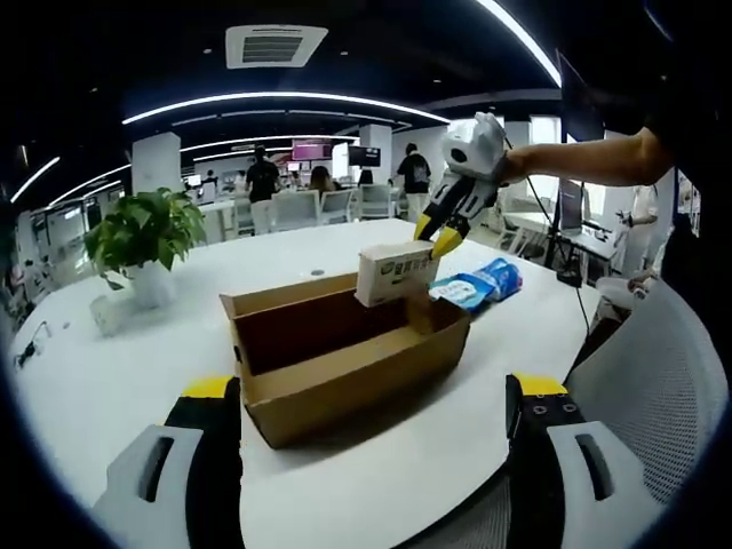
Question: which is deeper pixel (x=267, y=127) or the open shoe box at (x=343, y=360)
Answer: Pixel (x=267, y=127)

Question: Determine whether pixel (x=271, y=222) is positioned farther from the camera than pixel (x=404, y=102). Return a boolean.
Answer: False

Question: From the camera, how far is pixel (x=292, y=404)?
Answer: 0.19m

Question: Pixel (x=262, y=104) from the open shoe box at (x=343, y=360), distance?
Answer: 5.49m

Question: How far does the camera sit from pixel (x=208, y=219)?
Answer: 2.49m

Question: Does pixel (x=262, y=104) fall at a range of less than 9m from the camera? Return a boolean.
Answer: True

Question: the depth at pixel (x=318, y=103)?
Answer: 4.33m

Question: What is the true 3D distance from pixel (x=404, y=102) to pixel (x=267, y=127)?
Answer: 3.68m

